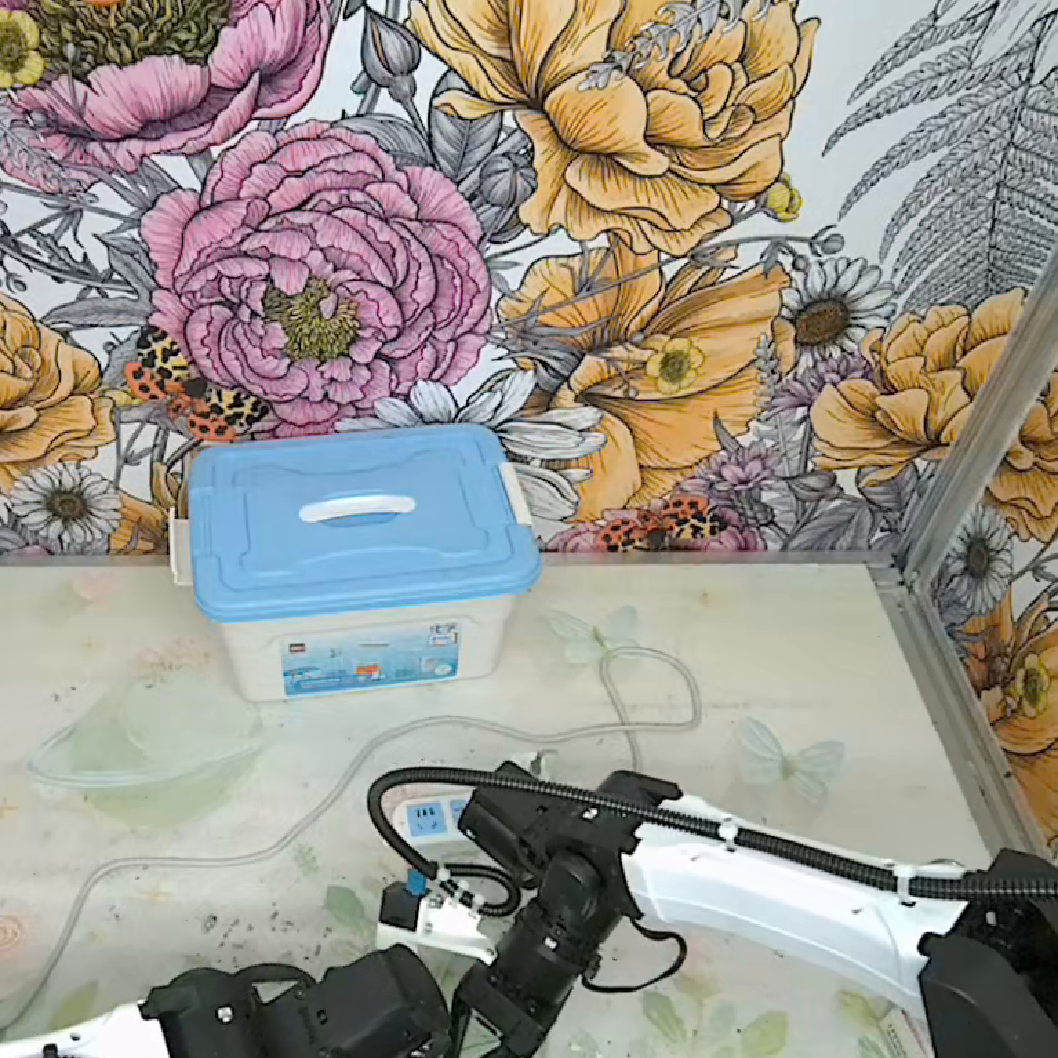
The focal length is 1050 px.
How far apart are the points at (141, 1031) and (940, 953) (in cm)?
38.1
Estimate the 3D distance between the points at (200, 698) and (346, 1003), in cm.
57.9
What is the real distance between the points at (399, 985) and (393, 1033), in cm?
3.1
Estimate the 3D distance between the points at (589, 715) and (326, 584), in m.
0.328
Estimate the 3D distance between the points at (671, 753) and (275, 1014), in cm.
60.1
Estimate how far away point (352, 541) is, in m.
1.013
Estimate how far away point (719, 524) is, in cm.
125.7
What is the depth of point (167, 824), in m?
1.014
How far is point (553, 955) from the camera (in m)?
0.703
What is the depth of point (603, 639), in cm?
116.8
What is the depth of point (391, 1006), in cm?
56.6
